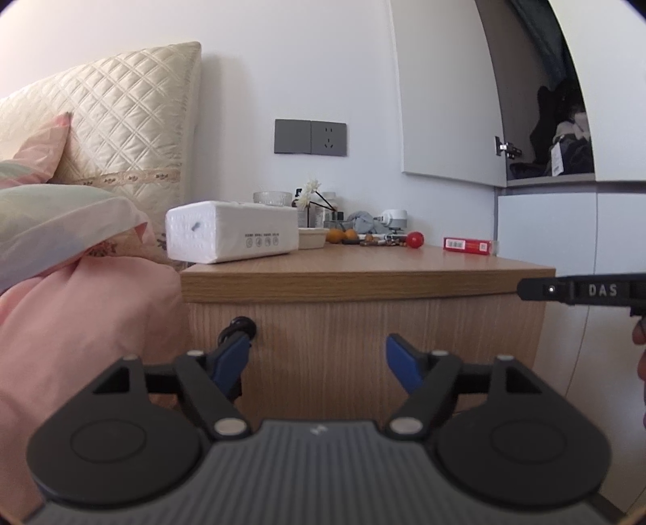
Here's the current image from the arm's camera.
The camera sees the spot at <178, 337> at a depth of 15.1 inches.
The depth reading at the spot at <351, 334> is 10.2 inches.
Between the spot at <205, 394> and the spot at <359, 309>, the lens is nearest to the spot at <205, 394>.
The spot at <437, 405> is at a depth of 2.6 inches.
